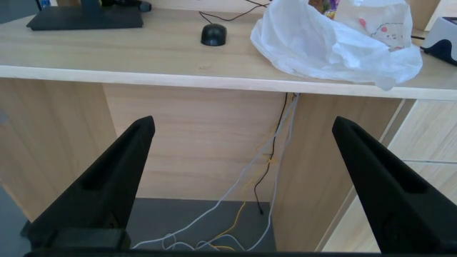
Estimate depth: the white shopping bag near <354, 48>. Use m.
0.288 meters
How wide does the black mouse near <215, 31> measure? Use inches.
1.9 inches
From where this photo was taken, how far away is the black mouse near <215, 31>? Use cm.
47.5 centimeters
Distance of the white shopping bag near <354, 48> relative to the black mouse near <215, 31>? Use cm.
28.2 centimeters
